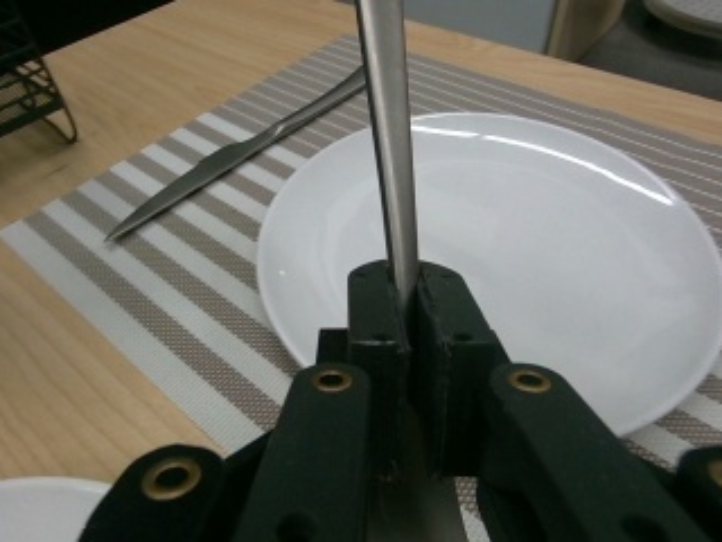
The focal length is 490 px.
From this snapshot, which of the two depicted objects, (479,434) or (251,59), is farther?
(251,59)

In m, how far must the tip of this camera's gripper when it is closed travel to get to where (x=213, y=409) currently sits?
0.11

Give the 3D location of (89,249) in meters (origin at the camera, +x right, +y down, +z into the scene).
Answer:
(-0.142, -0.011, 0.254)

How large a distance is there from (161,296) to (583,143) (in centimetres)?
23.2

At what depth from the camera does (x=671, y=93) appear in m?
0.33

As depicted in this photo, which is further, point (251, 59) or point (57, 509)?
point (251, 59)

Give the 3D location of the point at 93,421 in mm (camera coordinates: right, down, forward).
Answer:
(-105, 59, 190)

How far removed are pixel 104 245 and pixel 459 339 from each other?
23.5 cm

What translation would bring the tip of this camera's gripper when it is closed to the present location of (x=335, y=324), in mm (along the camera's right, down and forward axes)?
(-19, 14, 94)

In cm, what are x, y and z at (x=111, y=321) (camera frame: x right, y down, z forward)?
(-11.4, 2.3, 22.2)

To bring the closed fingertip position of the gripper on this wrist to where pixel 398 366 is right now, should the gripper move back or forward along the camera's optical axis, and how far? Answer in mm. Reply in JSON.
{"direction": "back", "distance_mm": 37}

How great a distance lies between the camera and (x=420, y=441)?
0.08m

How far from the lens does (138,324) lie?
0.723ft

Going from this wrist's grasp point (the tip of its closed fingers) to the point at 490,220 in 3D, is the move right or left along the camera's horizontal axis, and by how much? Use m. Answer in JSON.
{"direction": "right", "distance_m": 0.057}

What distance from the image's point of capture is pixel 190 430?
18.6 cm

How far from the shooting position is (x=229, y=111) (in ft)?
1.11

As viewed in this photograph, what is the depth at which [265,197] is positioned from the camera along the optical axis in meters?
0.27

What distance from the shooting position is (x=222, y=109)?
0.34m

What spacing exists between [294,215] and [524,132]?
13.9 cm

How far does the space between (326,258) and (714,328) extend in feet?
0.53

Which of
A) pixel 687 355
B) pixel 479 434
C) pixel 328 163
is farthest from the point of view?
pixel 328 163

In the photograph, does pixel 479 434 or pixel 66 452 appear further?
pixel 66 452

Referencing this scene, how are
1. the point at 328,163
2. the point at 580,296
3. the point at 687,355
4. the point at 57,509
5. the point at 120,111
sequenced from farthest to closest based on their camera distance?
the point at 120,111 > the point at 328,163 > the point at 580,296 > the point at 687,355 > the point at 57,509

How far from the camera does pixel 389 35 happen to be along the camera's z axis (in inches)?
3.27

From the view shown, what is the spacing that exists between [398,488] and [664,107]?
0.34 m

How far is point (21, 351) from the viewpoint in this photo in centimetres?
21.4

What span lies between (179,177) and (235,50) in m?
0.17
